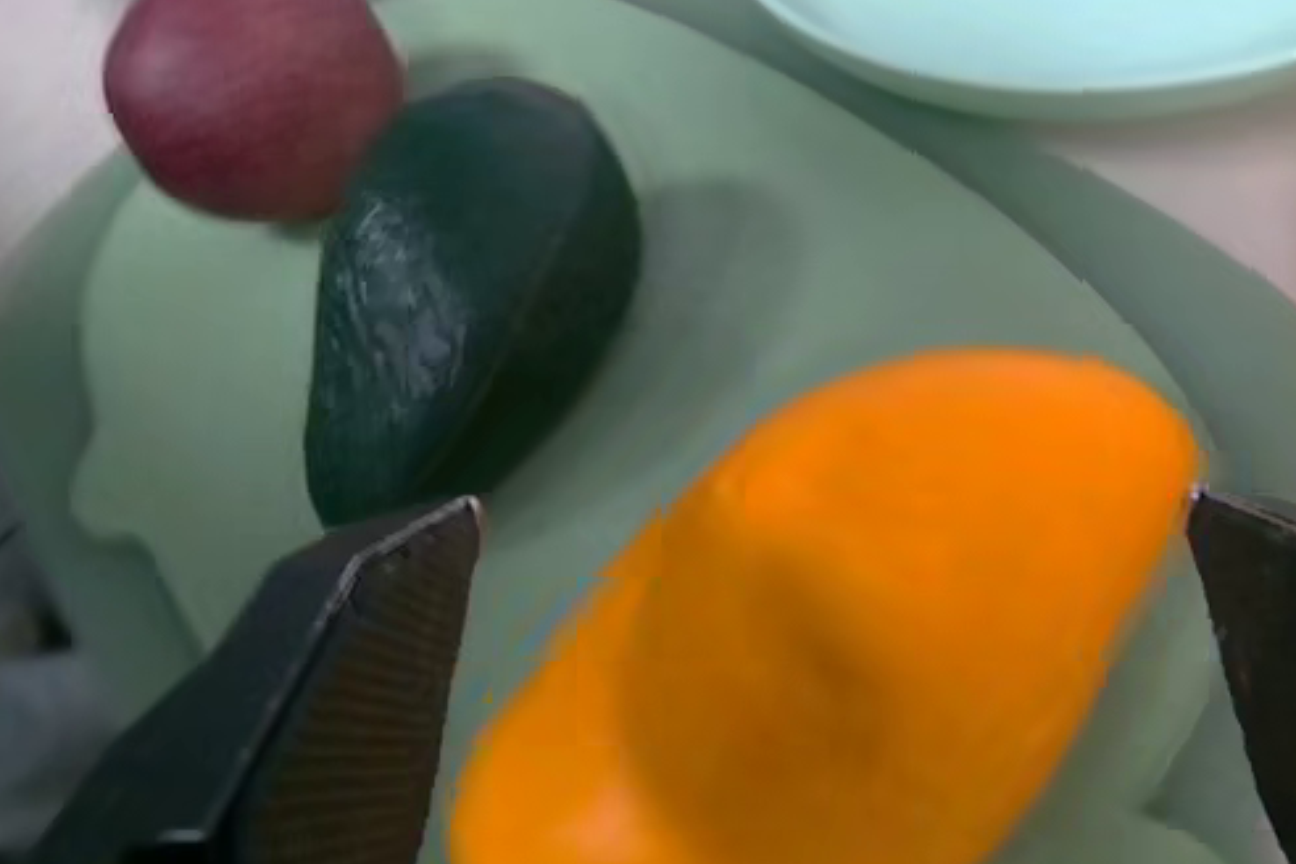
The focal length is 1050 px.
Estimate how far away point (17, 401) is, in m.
0.26
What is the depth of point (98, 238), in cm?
27.1
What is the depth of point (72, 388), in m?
0.25
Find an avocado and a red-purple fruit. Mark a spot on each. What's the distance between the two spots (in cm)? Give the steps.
Avocado: pixel (478, 272), depth ≈ 17.4 cm
Red-purple fruit: pixel (251, 75), depth ≈ 21.4 cm
Gap in the image plane ≈ 7.5 cm
Depth gap = 21.4 - 17.4 = 4.0 cm
Total distance = sqrt(gap in the image plane^2 + depth gap^2) = sqrt(7.5^2 + 4.0^2) = 8.5 cm
